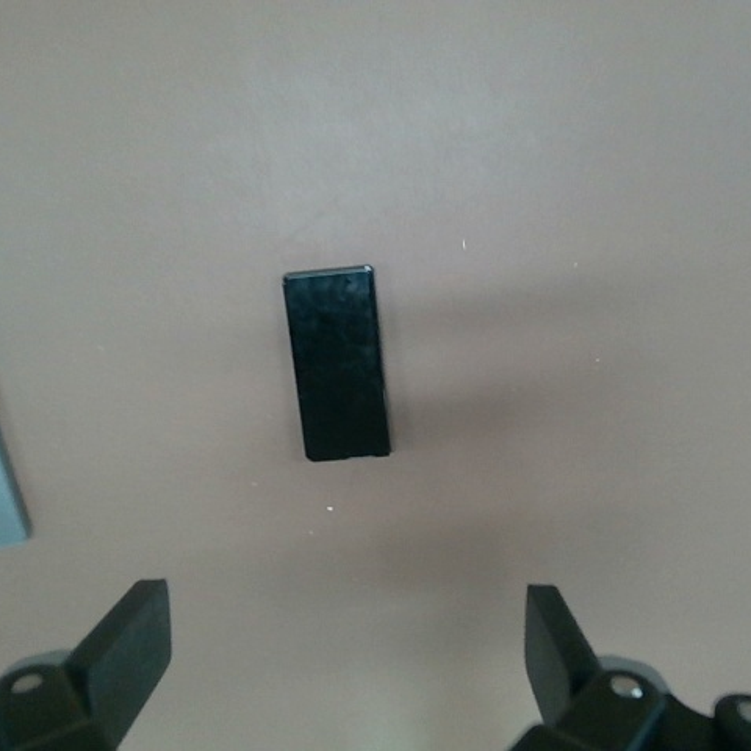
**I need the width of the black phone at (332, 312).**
about 2.7 in

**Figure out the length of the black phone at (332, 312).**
about 6.1 in

